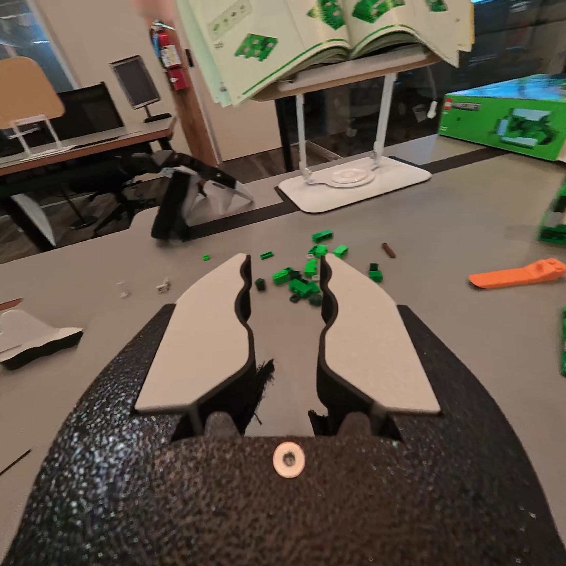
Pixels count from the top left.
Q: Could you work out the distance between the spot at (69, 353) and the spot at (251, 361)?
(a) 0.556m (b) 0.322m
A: b
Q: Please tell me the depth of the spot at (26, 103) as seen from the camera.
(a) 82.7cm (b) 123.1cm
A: b
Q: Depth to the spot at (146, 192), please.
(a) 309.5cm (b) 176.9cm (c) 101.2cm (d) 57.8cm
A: a
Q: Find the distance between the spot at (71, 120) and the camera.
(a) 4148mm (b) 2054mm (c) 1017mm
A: b
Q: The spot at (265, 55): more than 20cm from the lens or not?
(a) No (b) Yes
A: b
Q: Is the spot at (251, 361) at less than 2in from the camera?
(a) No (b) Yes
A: a
